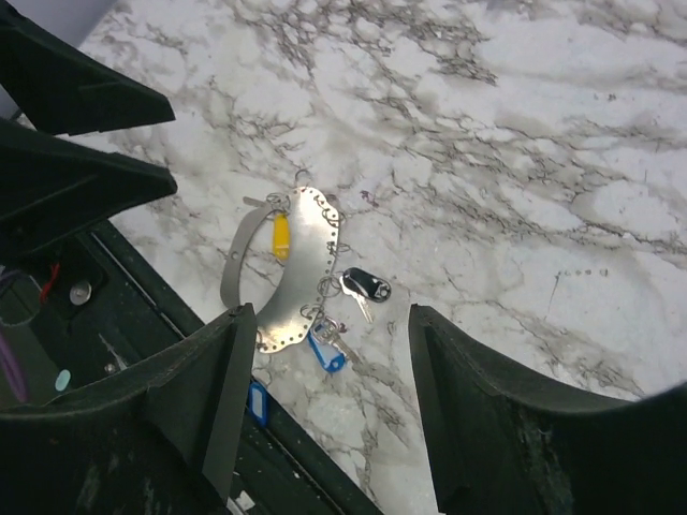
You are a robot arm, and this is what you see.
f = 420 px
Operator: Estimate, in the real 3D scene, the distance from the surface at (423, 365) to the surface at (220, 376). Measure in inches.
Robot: 2.3 inches
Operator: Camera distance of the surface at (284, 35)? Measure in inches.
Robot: 20.1 inches
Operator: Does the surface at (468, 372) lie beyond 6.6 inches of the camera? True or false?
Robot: False
